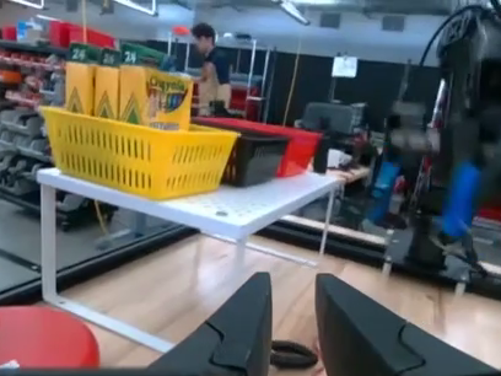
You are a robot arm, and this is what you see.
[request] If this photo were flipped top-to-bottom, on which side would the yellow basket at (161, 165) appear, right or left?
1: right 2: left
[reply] 2
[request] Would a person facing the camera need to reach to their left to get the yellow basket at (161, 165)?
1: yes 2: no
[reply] 2
